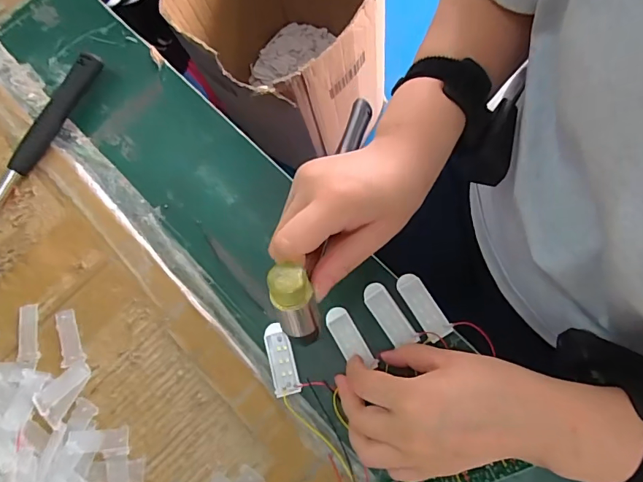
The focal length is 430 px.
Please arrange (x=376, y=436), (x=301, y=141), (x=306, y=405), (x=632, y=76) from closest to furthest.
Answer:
(x=632, y=76) → (x=376, y=436) → (x=306, y=405) → (x=301, y=141)

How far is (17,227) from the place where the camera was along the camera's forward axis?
1.386ft

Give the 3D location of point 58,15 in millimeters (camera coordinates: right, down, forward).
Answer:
(-276, -237, 486)

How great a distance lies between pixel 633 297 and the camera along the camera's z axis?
0.766 feet

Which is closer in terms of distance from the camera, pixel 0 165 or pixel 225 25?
pixel 0 165

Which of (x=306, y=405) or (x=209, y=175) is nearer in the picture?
(x=306, y=405)

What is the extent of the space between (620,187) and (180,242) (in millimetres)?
336

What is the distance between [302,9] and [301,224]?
969 millimetres

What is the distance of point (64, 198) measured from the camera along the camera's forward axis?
0.421 metres

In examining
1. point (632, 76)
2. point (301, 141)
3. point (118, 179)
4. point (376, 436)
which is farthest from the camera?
point (301, 141)

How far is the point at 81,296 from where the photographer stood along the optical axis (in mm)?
395

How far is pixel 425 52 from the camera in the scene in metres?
0.343

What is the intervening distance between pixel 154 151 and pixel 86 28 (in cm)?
16.4

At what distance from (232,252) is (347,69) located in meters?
0.557

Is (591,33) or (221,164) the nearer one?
(591,33)

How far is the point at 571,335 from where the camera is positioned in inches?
12.28

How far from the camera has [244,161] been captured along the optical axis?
40.5 centimetres

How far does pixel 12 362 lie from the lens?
385 millimetres

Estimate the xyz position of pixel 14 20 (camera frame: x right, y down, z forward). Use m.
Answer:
(-0.323, -0.233, 0.491)

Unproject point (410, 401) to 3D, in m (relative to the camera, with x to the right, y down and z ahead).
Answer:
(0.056, 0.101, 0.262)

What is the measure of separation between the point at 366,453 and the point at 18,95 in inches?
18.54

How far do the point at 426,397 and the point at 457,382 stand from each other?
0.070 ft

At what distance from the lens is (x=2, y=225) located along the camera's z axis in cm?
42.5
